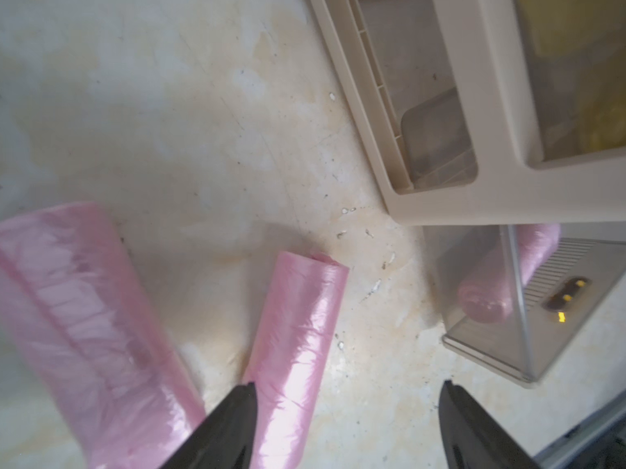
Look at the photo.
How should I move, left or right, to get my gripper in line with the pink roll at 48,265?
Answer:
I'd say left.
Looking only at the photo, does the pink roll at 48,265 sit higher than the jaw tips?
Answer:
Yes.
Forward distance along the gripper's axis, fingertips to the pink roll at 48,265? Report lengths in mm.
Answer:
11 mm or so.
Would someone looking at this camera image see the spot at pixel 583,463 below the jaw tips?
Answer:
Yes.
